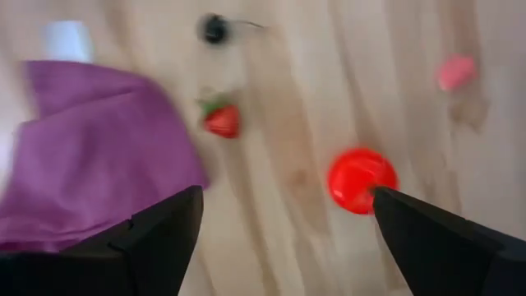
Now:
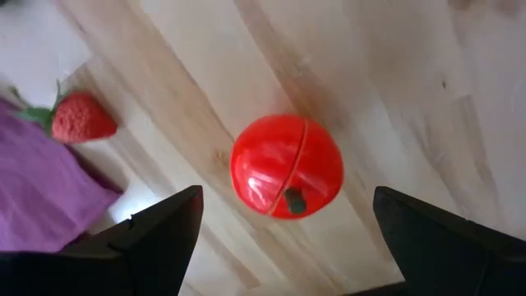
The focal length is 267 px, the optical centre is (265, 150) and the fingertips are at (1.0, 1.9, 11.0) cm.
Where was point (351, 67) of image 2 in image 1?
[397, 134]
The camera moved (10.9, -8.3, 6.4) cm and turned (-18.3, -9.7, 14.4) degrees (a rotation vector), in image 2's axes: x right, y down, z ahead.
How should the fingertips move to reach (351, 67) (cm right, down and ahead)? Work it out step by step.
In image 1: (397, 134)
Lens distortion: small
Without the rotation = (397, 134) rotated by (18.3, 9.7, -14.4) degrees = (454, -11)
Parallax in x = 454 - 351 = 103 px
Pixels from centre = 454 - 265 = 189 px
Depth = (focal length * move right - pixels from centre * move ahead) / parallax = (267 * 10.9 - 189 * 6.4) / 103 = (2910.3 - 1209.6) / 103 = 1700.7 / 103 = 16.5 cm
Right of the camera = (x - centre x) * depth / focal length = (351 - 265) * 16.5 / 267 = 5.3 cm
Down from the camera = (y - centre y) * depth / focal length = (67 - 150) * 16.5 / 267 = -5.1 cm
From the fingertips = (right, down, depth) - fingertips = (5.3, -5.1, 16.5) - (1.0, 1.9, 11.0) = (4.3, -7.0, 5.5) cm
Between the fingers? no
